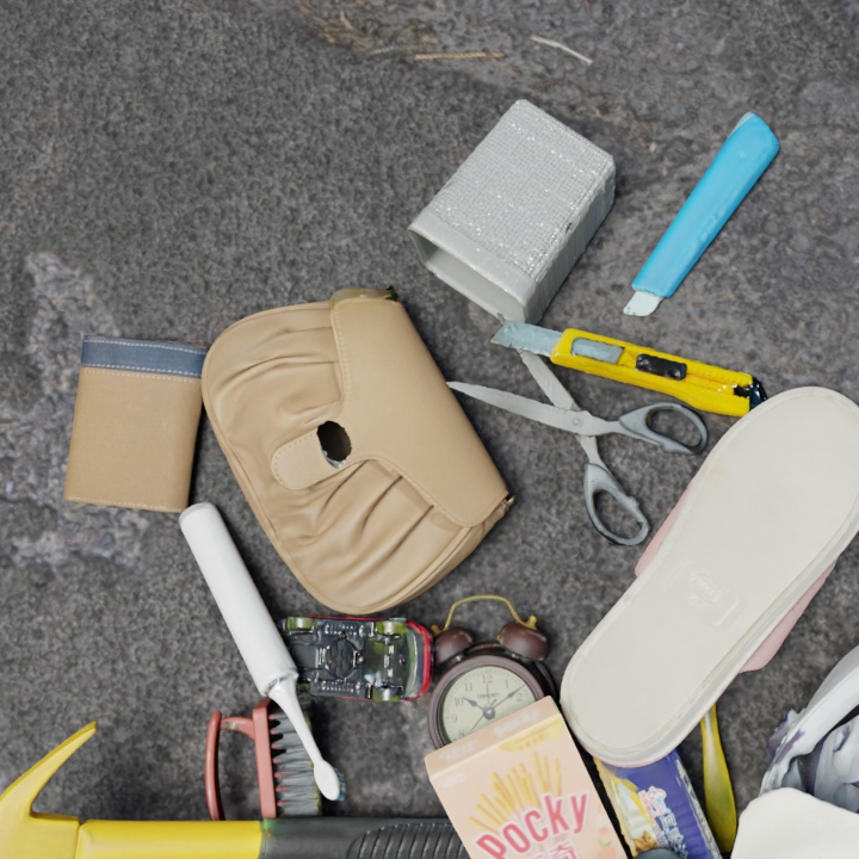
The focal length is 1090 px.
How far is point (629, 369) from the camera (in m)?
0.698
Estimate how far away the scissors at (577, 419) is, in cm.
71.0
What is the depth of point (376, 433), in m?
0.642
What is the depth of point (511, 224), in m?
0.669
